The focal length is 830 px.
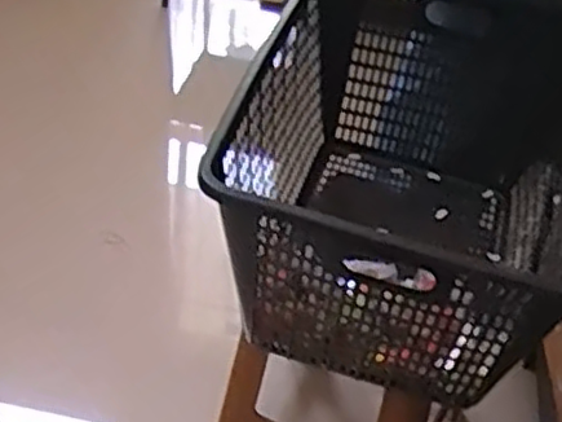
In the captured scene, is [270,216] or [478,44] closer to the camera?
[270,216]

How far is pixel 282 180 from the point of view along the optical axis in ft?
3.919

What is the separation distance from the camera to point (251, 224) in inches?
34.38

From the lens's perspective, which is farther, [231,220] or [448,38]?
[448,38]

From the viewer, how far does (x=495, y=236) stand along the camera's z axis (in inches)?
50.69

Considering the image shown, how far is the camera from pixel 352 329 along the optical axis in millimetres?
950

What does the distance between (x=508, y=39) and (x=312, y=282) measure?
25.90 inches

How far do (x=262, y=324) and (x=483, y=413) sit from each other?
72.8 cm

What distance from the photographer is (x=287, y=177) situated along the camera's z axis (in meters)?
1.217

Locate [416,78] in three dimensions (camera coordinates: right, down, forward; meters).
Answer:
(0.227, -0.220, 1.378)

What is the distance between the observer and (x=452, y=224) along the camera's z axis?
4.377 ft

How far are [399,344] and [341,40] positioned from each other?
53.8cm

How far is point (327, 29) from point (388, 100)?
0.625 feet

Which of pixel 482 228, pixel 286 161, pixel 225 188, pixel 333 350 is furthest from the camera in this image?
pixel 482 228

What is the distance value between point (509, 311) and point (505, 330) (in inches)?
1.61

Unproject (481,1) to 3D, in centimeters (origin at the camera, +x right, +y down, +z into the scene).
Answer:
(31.4, -32.7, 129.8)

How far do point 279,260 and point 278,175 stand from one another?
28.3 cm

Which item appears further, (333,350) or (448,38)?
(448,38)

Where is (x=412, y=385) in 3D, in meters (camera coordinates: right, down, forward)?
(0.171, 0.225, 1.057)

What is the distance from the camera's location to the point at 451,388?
0.993m

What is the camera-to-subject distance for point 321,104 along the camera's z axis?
1.345m

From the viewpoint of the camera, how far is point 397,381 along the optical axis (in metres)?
1.038

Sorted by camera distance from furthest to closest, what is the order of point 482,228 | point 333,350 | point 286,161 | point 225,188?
point 482,228 → point 286,161 → point 333,350 → point 225,188
